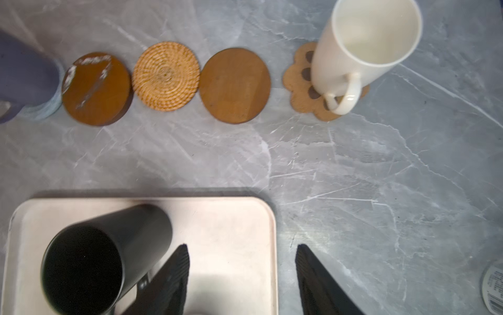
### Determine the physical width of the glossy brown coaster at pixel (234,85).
107 millimetres

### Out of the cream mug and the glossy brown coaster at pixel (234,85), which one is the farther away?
the glossy brown coaster

